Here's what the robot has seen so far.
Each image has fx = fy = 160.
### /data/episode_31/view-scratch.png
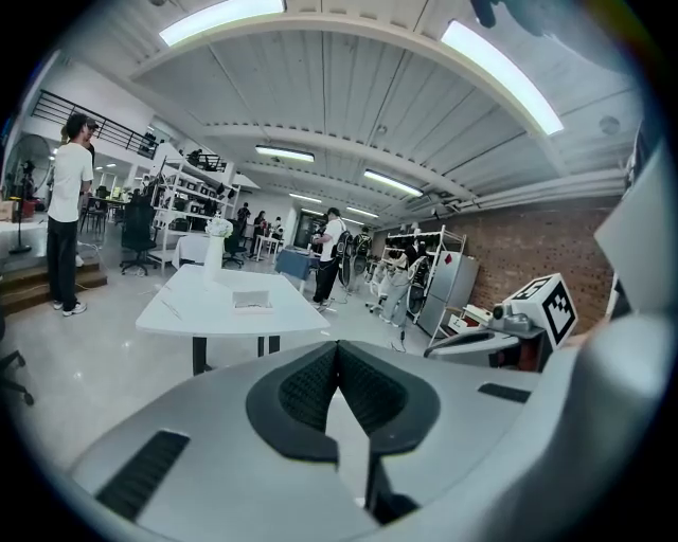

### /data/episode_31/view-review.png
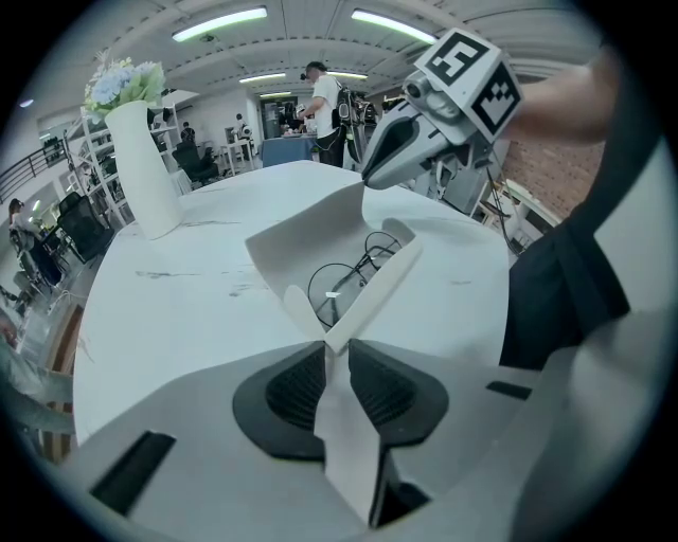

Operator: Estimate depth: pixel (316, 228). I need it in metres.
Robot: 0.17
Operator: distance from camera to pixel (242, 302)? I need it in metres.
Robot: 0.14
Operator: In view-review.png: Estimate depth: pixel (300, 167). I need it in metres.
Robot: 0.48
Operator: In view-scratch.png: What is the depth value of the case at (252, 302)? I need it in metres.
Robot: 0.64
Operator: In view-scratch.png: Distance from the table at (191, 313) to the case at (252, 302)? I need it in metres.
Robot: 0.26
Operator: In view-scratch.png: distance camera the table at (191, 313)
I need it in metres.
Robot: 0.43
